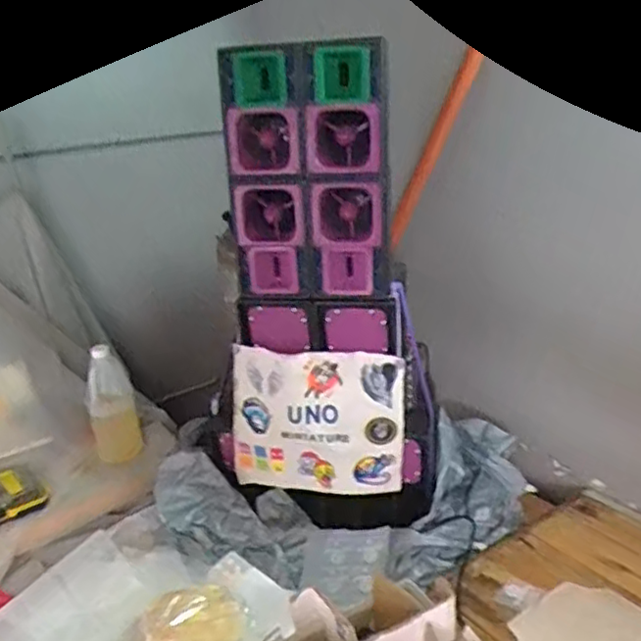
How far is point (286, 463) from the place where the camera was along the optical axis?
3.720 ft

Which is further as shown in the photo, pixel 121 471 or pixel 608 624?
pixel 121 471

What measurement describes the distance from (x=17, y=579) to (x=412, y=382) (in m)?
0.753

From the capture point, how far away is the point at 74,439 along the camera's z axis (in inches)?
49.87

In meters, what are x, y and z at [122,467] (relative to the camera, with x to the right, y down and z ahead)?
(-0.380, 0.281, 1.271)

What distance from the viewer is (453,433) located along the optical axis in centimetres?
124.0

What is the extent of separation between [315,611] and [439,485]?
366 millimetres

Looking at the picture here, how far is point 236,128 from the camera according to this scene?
3.184 ft

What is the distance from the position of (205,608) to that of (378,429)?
381 millimetres

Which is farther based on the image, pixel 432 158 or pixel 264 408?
pixel 432 158

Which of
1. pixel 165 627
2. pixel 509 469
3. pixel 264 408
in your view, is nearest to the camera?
pixel 165 627

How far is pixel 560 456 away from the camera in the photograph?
140.6 cm

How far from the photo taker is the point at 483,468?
4.036 ft

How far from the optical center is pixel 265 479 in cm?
115.5

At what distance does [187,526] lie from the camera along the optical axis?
45.07 inches

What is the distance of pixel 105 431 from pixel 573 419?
0.947m

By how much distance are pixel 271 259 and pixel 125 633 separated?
605 millimetres

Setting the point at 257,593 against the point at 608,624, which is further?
the point at 257,593

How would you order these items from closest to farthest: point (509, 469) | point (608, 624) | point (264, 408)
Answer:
point (608, 624), point (264, 408), point (509, 469)

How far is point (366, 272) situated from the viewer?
3.336 feet

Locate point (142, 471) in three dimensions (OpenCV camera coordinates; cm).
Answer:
(-34.7, 29.5, 129.3)

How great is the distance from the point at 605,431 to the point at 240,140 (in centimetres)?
94.2

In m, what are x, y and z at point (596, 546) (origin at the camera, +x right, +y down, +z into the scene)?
(0.439, 0.360, 1.057)
